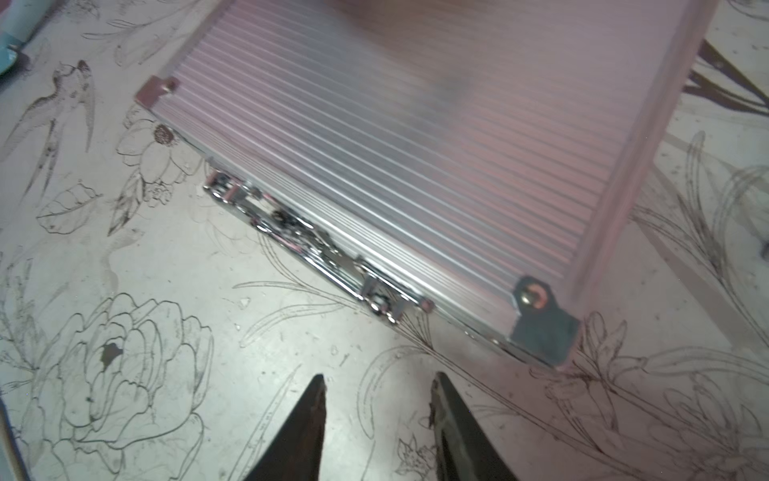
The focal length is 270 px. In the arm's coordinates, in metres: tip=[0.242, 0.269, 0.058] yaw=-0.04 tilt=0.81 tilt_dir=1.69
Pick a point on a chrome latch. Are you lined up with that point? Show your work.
Chrome latch: at (308, 244)
Spot straight below the gripper: (395, 372)
Gap right in the image ≈ -0.037 m
Gap up in the image ≈ 0.056 m
Image right, in the arm's axes = (cos(yaw), sin(yaw)) = (cos(-0.04), sin(-0.04)) = (0.999, -0.040)
Image up, in the arm's axes = (-sin(yaw), cos(yaw)) = (0.040, 0.999)
Move = gap right * image right + gap up * image up = -0.037 * (0.999, -0.040) + 0.056 * (0.040, 0.999) = (-0.035, 0.057) m
Target = tip + move = (0.242, 0.269) + (-0.035, 0.057) = (0.207, 0.326) m
Length of the move = sqrt((-0.035)^2 + 0.057^2) = 0.067 m
Lined up (within 0.02 m)? 0.067 >= 0.02, so no
